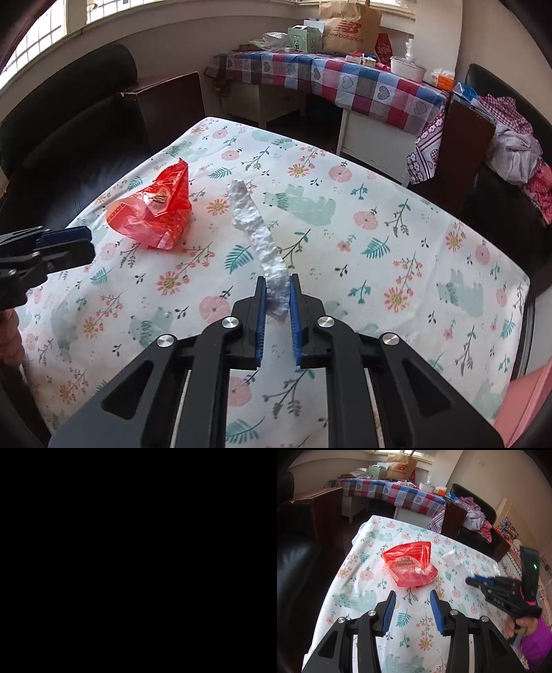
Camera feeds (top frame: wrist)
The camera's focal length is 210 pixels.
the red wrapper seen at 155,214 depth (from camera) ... 15.8 cm
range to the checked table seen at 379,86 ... 58.8 cm
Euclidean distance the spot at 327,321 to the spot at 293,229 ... 10.8 cm
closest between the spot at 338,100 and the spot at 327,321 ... the spot at 327,321
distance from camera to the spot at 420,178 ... 64.8 cm
